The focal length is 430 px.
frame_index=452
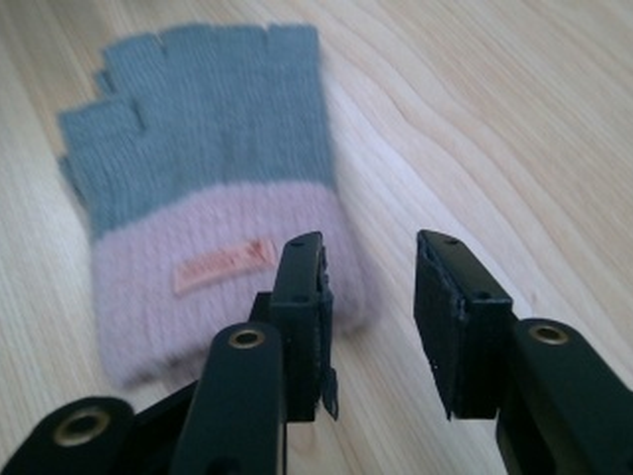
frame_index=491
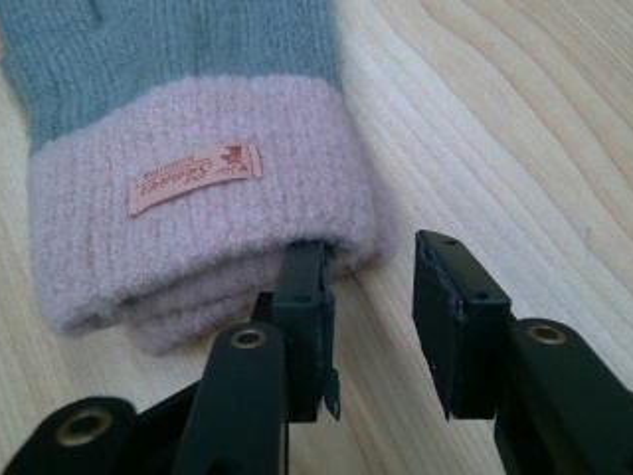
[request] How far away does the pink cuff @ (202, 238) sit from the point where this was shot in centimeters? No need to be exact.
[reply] about 10 cm
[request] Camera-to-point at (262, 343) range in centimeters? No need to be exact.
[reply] about 7 cm
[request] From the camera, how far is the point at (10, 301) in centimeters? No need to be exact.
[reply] about 13 cm
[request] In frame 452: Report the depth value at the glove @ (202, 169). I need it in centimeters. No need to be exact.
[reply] about 17 cm
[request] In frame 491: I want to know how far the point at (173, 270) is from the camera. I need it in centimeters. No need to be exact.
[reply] about 10 cm
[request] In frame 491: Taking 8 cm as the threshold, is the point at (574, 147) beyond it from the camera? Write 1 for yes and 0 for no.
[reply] 1
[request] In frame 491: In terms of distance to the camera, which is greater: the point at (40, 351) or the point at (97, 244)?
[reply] the point at (40, 351)
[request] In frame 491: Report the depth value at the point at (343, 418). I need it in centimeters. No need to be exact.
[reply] about 12 cm
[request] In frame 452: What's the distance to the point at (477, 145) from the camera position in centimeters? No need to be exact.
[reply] about 19 cm
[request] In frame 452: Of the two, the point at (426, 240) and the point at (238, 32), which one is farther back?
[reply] the point at (238, 32)
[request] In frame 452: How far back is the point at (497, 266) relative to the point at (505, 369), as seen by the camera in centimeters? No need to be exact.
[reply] about 10 cm
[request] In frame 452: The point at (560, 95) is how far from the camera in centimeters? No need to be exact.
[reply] about 21 cm
